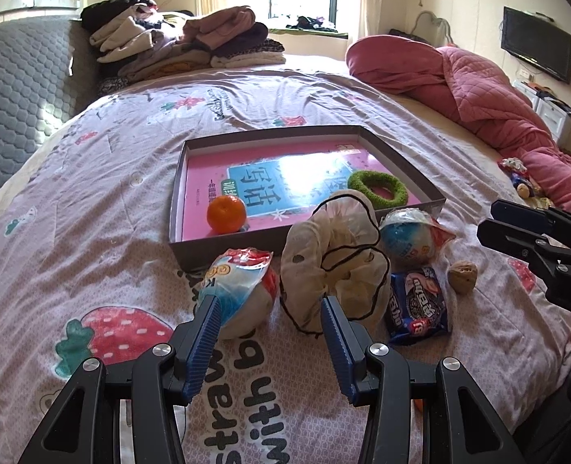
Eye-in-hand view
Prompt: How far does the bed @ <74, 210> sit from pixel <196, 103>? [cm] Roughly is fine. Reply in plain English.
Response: roughly 42cm

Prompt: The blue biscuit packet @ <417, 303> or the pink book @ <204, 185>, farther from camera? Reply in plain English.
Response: The more distant is the pink book.

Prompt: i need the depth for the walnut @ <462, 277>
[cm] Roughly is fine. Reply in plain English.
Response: The walnut @ <462, 277> sits about 19cm away.

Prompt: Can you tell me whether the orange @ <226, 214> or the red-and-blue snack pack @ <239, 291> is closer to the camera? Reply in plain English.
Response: The closer one is the red-and-blue snack pack.

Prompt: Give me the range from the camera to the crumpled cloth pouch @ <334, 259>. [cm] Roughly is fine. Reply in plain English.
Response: I'd say 19cm.

